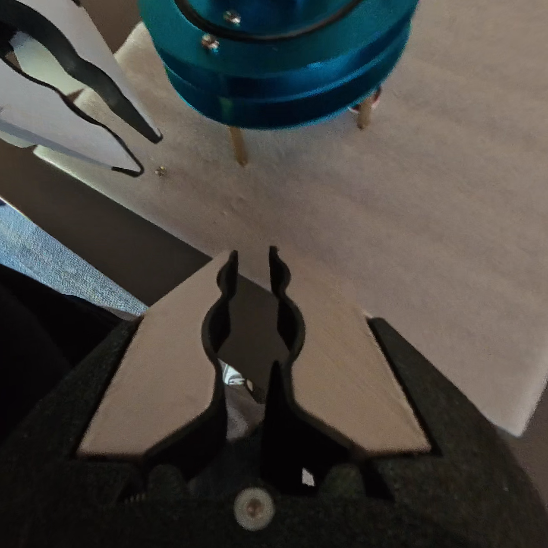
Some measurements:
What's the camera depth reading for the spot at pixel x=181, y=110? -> about 22.2 cm
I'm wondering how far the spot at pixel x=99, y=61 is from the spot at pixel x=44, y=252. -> about 159.6 cm
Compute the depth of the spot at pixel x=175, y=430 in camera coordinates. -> about 6.5 cm
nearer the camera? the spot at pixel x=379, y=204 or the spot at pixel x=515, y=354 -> the spot at pixel x=515, y=354
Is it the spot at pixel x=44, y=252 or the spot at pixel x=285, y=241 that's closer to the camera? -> the spot at pixel x=285, y=241
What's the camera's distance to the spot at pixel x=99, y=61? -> about 16.5 cm
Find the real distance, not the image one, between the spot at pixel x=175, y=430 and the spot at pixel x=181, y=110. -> about 21.1 cm
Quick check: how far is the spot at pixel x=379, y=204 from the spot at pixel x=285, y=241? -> about 5.3 cm
